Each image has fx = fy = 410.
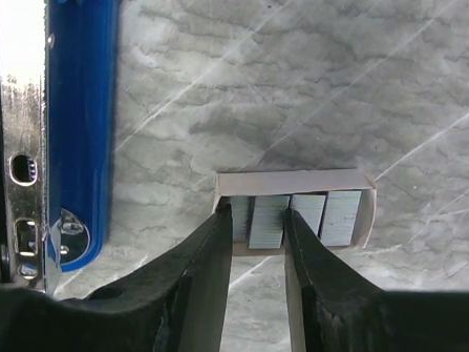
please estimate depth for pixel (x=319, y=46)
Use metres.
0.127 meters
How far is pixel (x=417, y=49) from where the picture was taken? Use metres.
0.128 meters
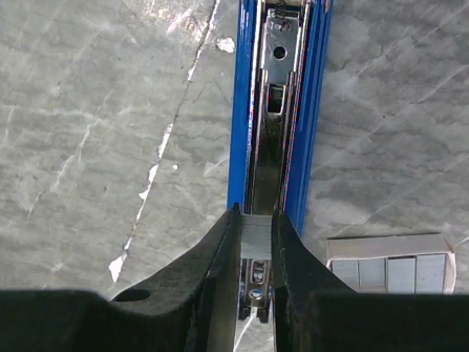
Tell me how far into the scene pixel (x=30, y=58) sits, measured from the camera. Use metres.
0.172 meters
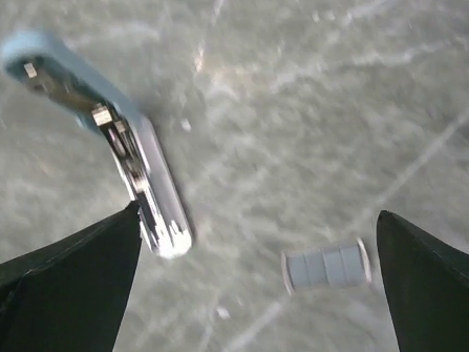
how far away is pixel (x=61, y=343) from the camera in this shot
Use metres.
0.099 meters
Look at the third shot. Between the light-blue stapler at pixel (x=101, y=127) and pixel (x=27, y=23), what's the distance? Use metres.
0.119 meters
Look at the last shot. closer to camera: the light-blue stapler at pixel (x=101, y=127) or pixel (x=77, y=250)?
Pixel (x=77, y=250)
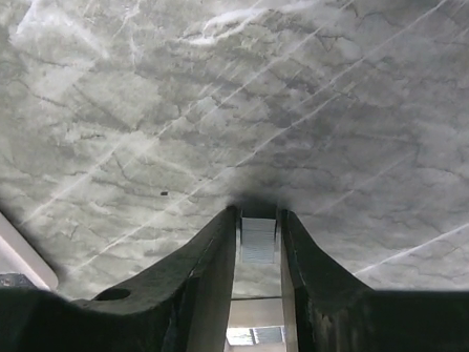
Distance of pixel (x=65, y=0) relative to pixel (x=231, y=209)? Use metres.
0.079 meters
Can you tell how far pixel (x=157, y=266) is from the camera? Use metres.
0.094 meters
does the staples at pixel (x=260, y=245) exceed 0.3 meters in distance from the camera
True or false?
False
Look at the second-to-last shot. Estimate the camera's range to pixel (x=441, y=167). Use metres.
0.281 meters
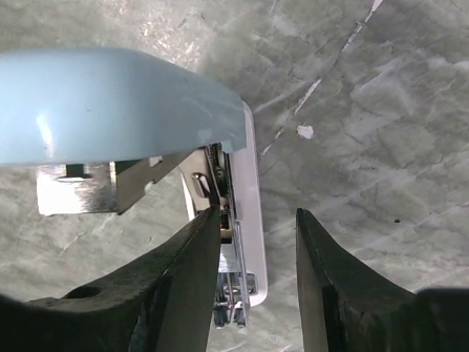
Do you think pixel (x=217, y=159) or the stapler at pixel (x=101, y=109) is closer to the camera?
The stapler at pixel (x=101, y=109)
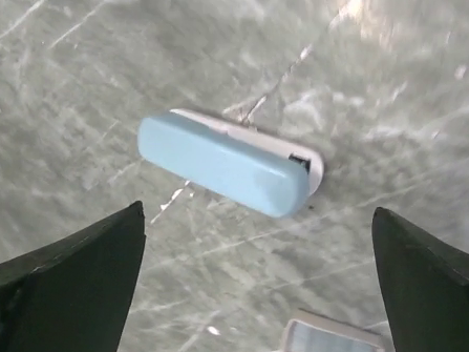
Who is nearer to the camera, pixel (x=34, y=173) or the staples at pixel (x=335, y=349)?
The staples at pixel (x=335, y=349)
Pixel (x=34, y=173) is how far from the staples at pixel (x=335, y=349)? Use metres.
0.253 meters
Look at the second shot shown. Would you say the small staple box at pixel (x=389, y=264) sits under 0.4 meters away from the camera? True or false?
True
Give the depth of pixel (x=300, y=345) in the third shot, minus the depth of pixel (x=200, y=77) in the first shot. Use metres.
0.177 meters
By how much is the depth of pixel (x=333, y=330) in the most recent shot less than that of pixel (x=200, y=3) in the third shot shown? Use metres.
0.049 meters
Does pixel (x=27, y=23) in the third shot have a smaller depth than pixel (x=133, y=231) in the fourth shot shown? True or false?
False
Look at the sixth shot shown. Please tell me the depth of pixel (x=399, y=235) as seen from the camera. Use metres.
0.115 meters
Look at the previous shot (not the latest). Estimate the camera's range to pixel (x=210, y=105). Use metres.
0.105 meters
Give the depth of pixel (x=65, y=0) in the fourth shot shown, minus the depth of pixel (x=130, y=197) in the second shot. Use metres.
-0.098 meters
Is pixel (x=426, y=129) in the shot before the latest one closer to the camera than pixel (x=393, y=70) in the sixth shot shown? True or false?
True
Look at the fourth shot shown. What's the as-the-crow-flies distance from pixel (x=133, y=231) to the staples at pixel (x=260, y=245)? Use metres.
0.048 meters
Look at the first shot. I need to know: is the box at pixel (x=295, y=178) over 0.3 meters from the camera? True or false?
False
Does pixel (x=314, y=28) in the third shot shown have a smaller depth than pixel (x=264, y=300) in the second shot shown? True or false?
False
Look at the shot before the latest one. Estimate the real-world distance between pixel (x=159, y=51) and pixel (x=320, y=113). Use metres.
0.067 meters
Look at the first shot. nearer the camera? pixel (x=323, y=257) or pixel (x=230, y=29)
Pixel (x=323, y=257)
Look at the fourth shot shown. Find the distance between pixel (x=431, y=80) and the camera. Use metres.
0.110 meters
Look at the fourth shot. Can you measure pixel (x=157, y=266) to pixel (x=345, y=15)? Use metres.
0.076 meters
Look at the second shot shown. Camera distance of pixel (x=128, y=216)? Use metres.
0.211 meters
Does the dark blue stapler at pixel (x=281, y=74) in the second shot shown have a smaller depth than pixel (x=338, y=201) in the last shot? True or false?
True
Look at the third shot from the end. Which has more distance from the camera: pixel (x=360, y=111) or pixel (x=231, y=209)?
Pixel (x=231, y=209)
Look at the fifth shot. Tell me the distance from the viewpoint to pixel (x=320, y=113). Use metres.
0.164 meters
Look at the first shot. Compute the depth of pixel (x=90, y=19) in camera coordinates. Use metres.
0.112 meters
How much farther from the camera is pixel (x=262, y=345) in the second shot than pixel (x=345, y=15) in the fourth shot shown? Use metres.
0.150 meters
